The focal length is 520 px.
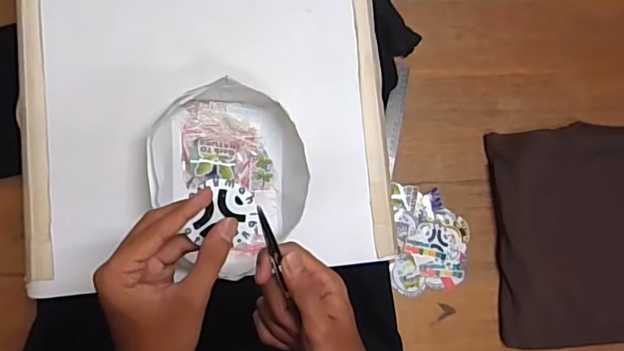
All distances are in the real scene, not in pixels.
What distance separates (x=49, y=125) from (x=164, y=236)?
0.26 metres

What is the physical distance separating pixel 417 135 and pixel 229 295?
406mm

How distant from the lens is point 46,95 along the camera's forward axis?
1.793 ft

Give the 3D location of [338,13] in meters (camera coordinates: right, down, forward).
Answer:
(0.032, -0.196, 0.630)

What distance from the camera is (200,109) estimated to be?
1.878 feet

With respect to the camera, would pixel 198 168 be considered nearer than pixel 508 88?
Yes

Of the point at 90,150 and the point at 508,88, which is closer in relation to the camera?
the point at 90,150

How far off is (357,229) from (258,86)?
202 millimetres

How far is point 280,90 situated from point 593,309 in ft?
2.06

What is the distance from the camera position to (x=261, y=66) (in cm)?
60.8

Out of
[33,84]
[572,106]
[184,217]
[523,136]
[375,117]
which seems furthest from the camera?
[572,106]

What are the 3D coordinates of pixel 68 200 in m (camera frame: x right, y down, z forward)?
(-0.257, 0.027, 0.546)

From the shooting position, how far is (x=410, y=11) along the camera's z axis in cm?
87.2

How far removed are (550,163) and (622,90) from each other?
0.23 meters

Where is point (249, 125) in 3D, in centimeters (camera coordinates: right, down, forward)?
(-7.0, -5.6, 58.3)

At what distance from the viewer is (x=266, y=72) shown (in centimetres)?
60.8

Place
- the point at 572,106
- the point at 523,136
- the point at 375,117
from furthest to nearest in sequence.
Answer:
the point at 572,106
the point at 523,136
the point at 375,117

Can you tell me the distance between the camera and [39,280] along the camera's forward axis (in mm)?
524

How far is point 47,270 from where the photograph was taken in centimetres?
52.9

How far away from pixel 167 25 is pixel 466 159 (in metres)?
0.50

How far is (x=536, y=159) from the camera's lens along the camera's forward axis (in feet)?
2.72

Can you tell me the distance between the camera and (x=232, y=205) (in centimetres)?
39.1

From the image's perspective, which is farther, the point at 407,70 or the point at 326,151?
the point at 407,70
